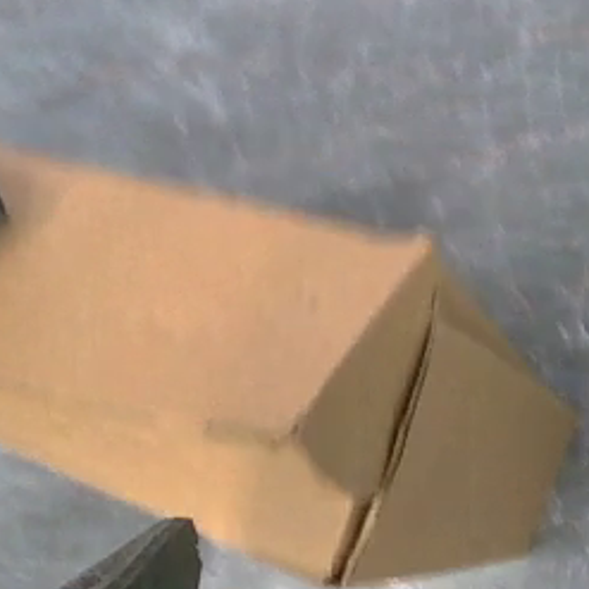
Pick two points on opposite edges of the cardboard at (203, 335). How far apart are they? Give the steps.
True span ≈ 7.1 cm
Edge pixels: (139, 504), (253, 206)
Apparent span = √((253 - 139)² + (504 - 206)²) = 319 px
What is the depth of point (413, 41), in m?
0.42
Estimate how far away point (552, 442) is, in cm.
33.5
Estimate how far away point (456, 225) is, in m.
0.40
